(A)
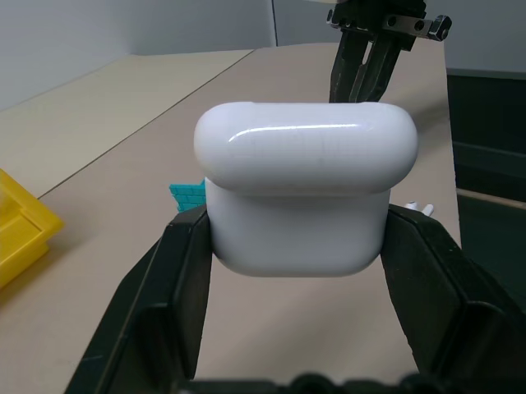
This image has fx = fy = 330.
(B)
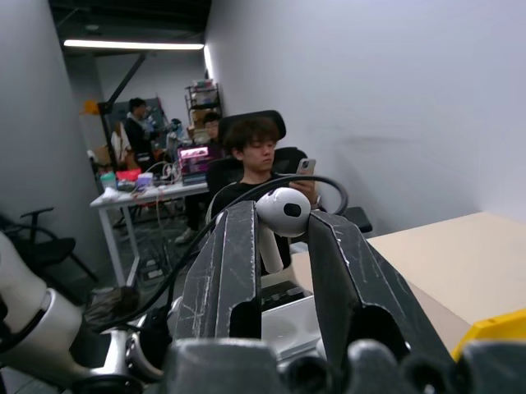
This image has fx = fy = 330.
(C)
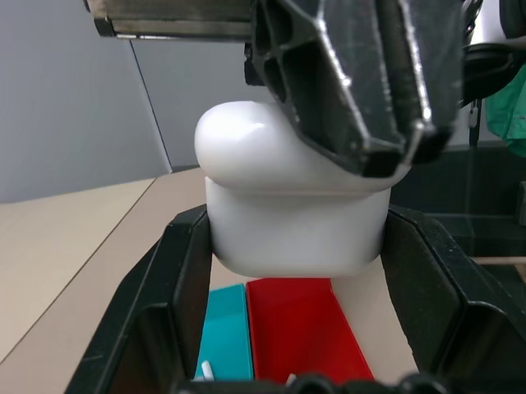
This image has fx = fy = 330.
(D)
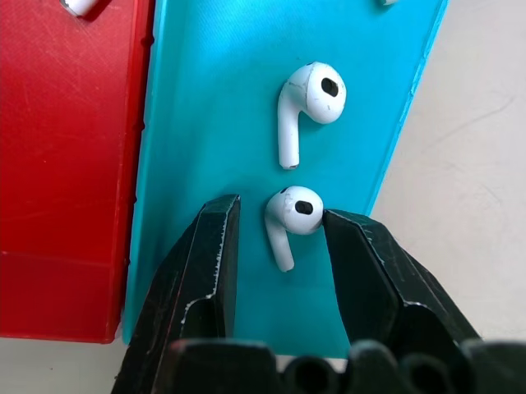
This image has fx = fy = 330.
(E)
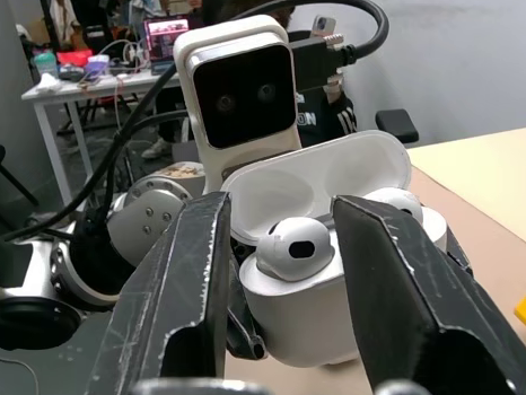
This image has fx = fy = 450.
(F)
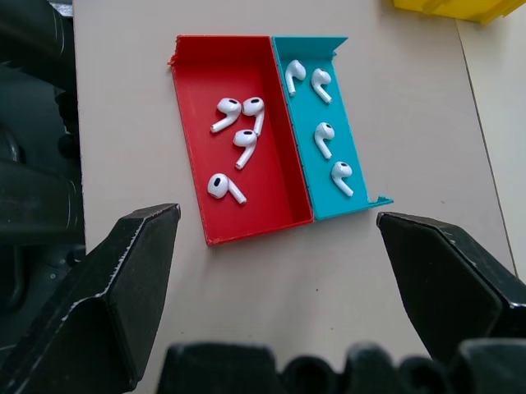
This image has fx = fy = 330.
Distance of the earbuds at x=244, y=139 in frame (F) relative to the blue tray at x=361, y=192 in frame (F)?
11.1 centimeters
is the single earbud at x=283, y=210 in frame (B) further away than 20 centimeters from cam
No
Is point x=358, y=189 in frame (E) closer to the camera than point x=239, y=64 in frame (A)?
Yes
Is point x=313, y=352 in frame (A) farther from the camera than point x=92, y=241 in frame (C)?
No
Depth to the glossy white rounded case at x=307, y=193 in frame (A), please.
7.3 centimeters
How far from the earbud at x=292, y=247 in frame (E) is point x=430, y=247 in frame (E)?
6.2 centimeters
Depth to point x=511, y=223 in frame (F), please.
32.8 centimeters
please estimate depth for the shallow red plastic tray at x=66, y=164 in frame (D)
9.4 centimeters
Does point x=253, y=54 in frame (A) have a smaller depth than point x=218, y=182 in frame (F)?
No
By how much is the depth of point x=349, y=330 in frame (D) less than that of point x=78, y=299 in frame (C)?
26.9 centimeters
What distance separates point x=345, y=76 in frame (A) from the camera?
26.0 centimeters
